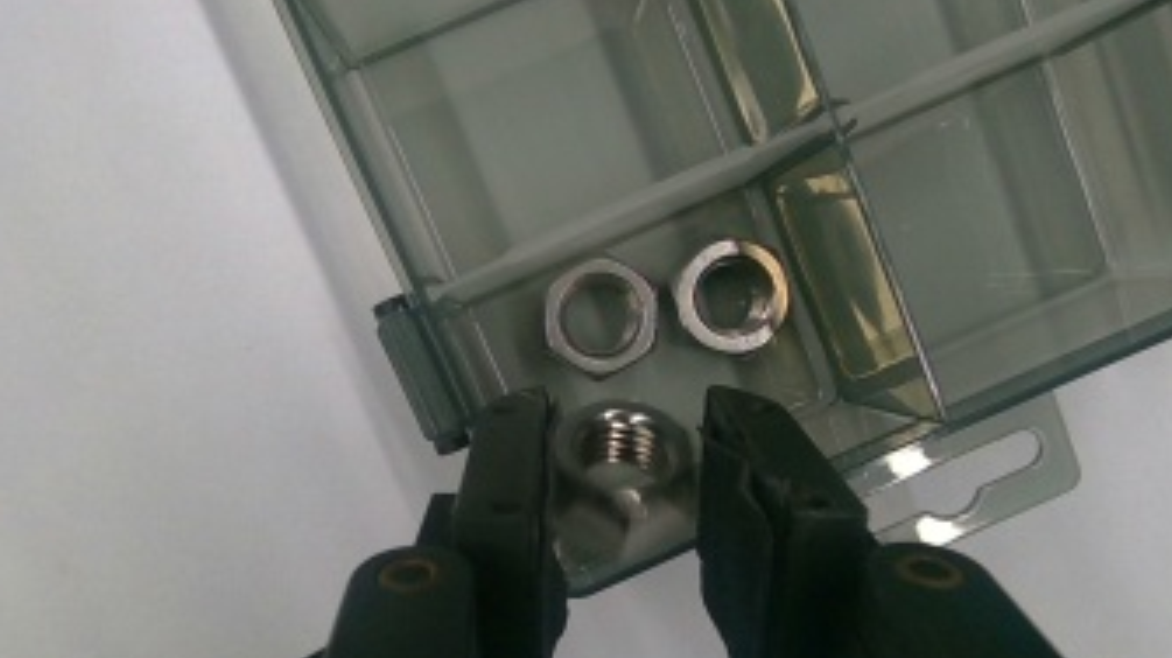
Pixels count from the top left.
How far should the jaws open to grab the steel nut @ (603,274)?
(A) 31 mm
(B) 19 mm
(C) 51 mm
B

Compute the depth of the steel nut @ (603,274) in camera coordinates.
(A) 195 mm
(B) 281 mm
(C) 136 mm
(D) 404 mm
C

